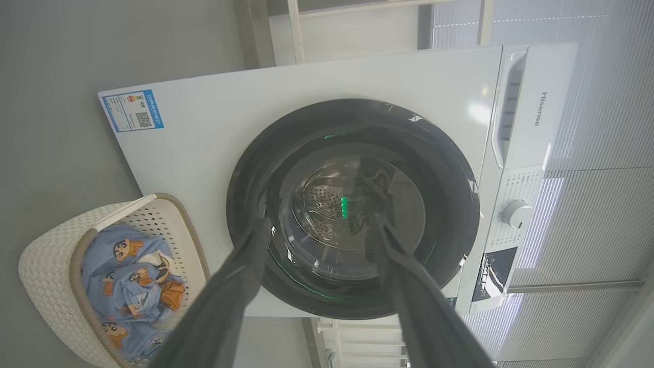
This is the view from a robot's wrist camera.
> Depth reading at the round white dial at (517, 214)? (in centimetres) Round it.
Approximately 45 cm
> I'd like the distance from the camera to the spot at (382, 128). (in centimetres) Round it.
Approximately 38 cm
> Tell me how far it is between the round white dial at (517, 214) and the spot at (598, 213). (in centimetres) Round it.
Approximately 136 cm
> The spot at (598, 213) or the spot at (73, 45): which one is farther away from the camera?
The spot at (598, 213)
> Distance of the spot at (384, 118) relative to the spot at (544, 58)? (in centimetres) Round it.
Approximately 24 cm
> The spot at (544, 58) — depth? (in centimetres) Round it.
Approximately 35 cm
